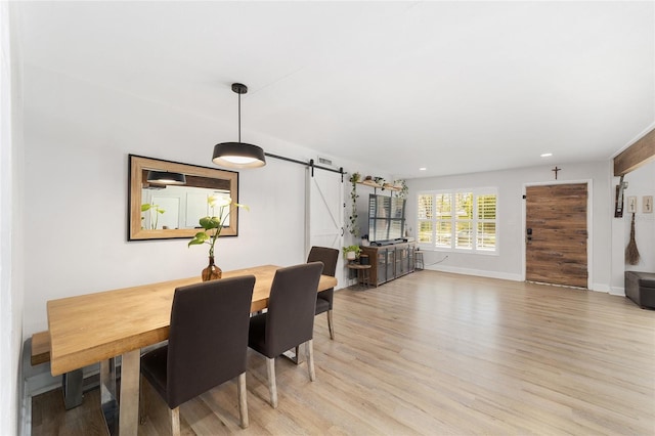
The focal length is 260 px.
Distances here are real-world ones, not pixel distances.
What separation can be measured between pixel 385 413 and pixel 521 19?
2.64 metres

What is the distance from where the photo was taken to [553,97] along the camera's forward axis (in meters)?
2.42

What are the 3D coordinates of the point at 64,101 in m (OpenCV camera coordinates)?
(-2.14, -0.95, 2.13)

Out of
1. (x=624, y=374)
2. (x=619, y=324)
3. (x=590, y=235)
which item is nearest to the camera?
(x=624, y=374)

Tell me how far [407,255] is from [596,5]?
5.33 metres

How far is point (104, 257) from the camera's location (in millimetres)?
2303

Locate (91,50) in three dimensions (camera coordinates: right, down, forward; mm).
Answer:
(-1650, -1170, 1829)

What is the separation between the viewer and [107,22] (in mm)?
1558

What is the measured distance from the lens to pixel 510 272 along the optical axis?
19.3 ft

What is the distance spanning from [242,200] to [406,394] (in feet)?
8.80

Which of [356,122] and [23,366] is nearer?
[23,366]

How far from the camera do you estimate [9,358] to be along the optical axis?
554 mm

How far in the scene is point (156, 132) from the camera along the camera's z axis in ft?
8.61

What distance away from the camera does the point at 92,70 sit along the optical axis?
2.07m

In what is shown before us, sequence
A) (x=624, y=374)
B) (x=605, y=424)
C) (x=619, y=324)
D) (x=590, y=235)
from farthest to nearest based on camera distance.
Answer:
(x=590, y=235) → (x=619, y=324) → (x=624, y=374) → (x=605, y=424)

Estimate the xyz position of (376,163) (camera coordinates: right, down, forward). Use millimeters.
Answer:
(1023, -1152, 5500)

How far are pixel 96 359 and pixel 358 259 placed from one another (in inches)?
174

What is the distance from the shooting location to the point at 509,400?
1.97 m

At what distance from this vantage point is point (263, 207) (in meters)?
3.62

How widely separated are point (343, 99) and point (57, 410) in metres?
3.34

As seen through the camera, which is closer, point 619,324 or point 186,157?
point 186,157

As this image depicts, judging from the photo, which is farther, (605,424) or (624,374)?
(624,374)

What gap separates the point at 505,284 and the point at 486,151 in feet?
9.62
